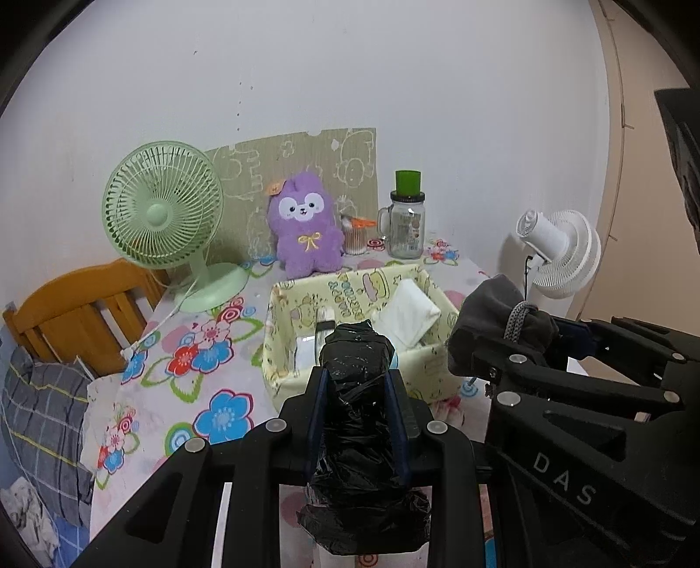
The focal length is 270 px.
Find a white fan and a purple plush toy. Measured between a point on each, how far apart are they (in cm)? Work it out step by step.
White fan: pixel (567, 245), depth: about 57.5 cm
Purple plush toy: pixel (300, 213), depth: about 49.0 cm
Difference across the image: about 71.5 cm
Depth difference = 57.5 - 49.0 = 8.5 cm
Straight-line distance = sqrt(difference across the image^2 + depth difference^2) = sqrt(71.5^2 + 8.5^2) = 72.0 cm
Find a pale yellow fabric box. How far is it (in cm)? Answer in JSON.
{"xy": [358, 292], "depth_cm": 34.3}
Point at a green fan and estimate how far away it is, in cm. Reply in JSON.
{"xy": [164, 196], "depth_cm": 29.3}
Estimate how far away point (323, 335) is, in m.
0.296
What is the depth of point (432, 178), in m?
0.606
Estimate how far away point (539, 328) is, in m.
0.102
